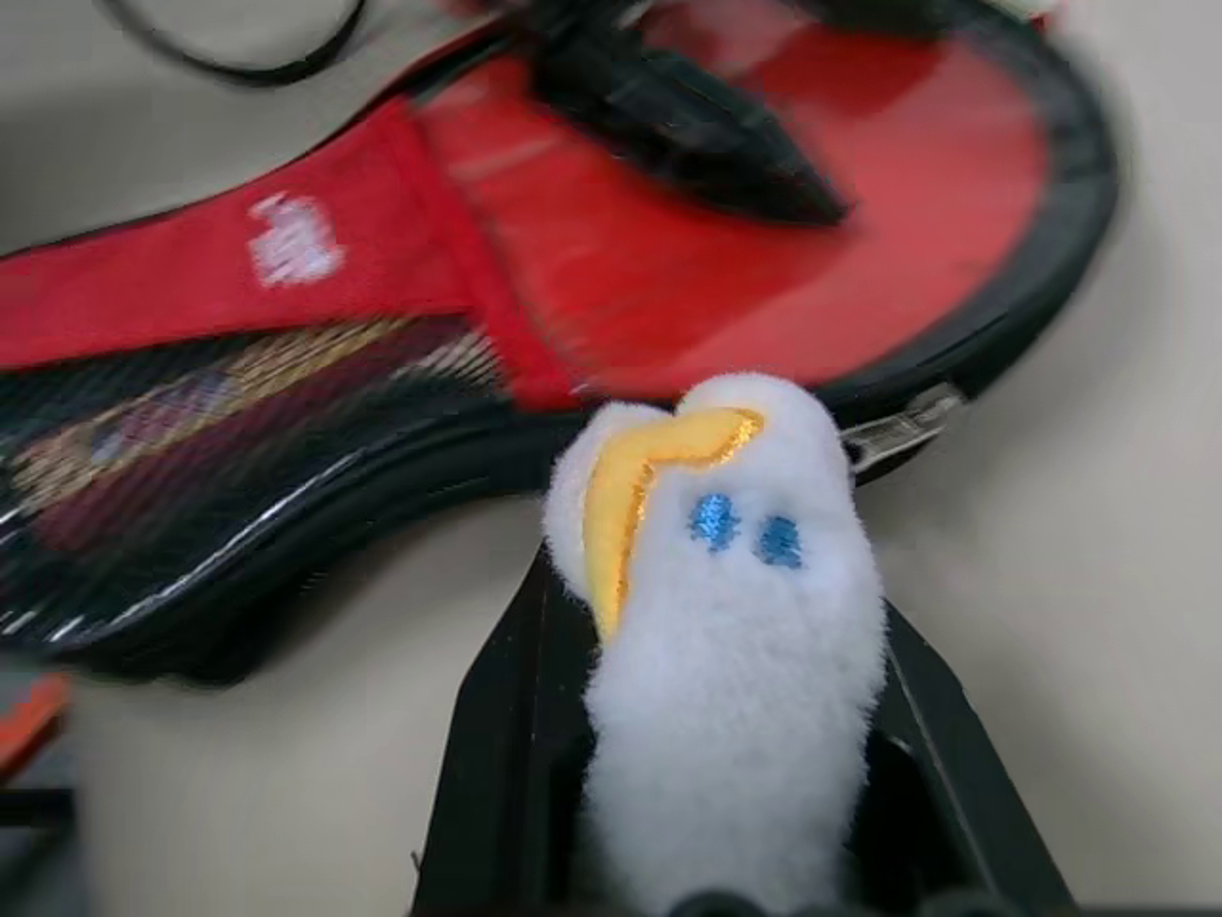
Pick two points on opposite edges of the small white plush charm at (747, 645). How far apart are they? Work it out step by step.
Actual size ≈ 2.5 cm
Endpoints: (596, 668), (884, 626)
Size in pixels = √((884 - 596)² + (668 - 626)²) = 291 px
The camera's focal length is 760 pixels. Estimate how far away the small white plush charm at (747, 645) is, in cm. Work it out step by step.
Depth = focal length × actual size / size in pixels = 760 × 2.5 / 291 = 6.5 cm
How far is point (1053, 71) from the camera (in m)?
0.163
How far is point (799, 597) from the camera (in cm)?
6.1
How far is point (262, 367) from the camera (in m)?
0.149
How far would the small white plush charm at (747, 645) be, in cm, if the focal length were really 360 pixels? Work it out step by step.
Depth = focal length × actual size / size in pixels = 360 × 2.5 / 291 = 3.1 cm
